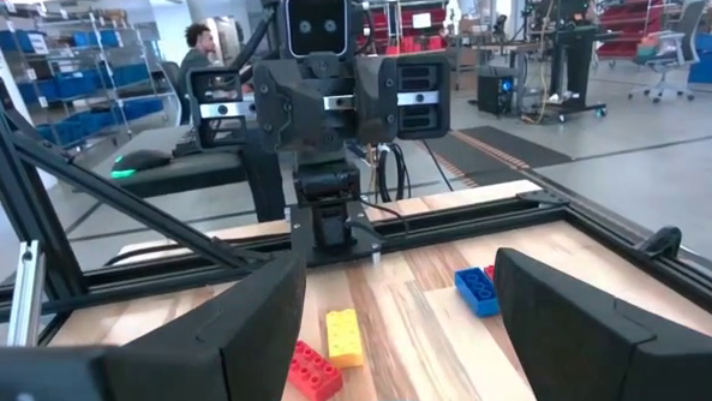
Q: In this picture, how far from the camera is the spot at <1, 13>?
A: 348.7 centimeters
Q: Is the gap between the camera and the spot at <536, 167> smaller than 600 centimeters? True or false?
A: true
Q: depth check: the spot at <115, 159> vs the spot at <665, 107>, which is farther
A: the spot at <665, 107>
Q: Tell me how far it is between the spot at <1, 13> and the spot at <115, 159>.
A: 398.6 centimeters
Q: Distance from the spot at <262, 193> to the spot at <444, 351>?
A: 65.7 centimeters
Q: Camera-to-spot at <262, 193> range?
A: 94.1 centimeters
